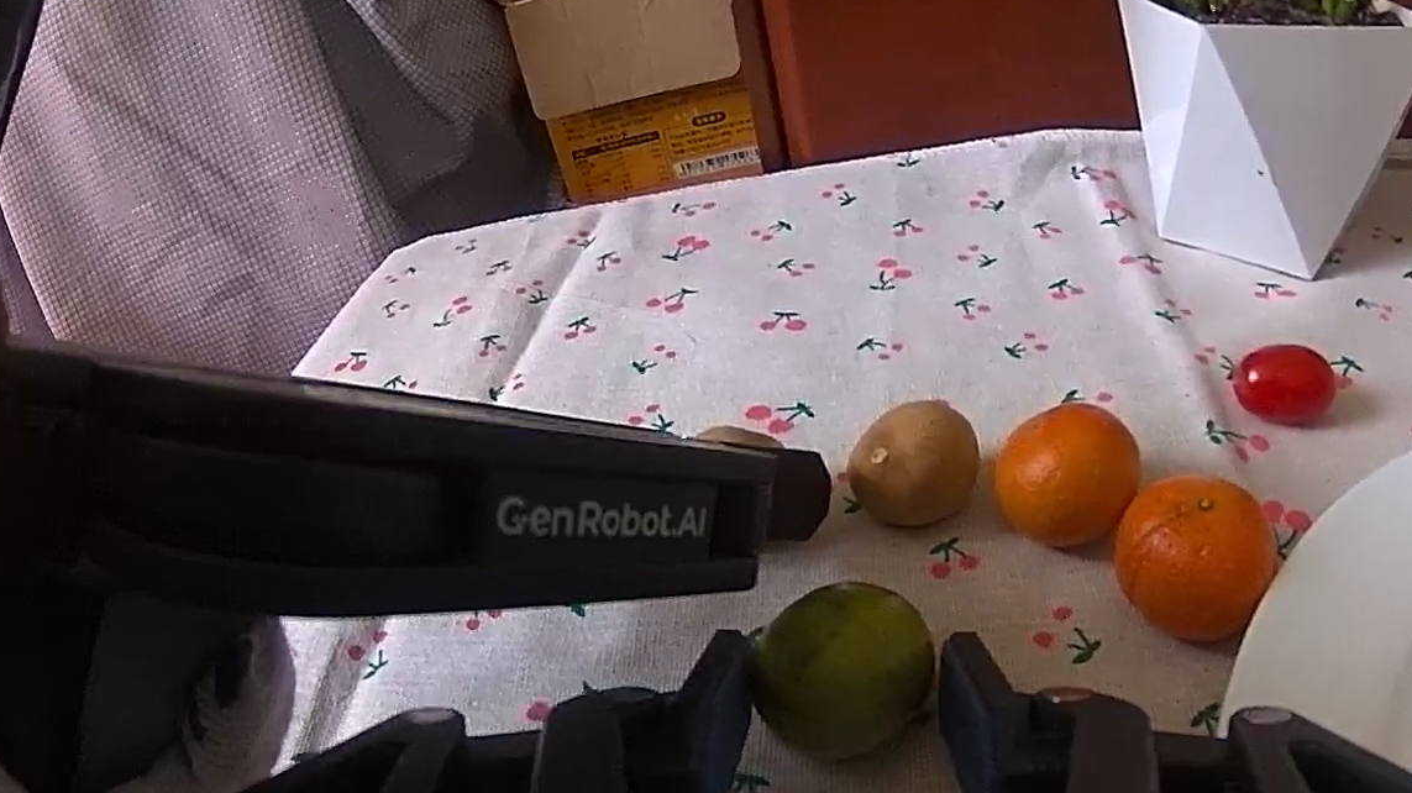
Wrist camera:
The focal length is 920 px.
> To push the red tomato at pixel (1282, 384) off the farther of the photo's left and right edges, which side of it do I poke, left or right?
Right.
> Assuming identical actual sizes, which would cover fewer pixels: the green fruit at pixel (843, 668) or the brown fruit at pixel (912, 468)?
The brown fruit.
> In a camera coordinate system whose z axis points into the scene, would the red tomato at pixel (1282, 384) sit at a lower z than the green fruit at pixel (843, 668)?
No.
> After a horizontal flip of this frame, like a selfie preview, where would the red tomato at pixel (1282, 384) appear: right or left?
Left.
